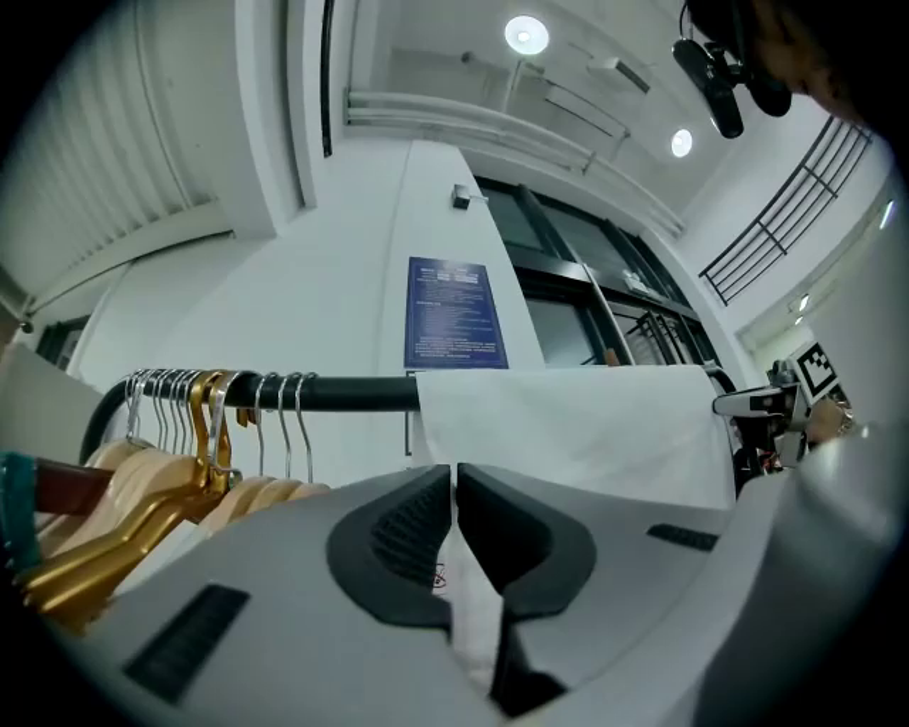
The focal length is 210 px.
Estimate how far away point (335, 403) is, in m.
0.131
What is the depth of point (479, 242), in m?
0.897
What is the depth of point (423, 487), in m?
0.083
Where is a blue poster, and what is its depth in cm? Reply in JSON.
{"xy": [452, 321], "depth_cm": 64.7}
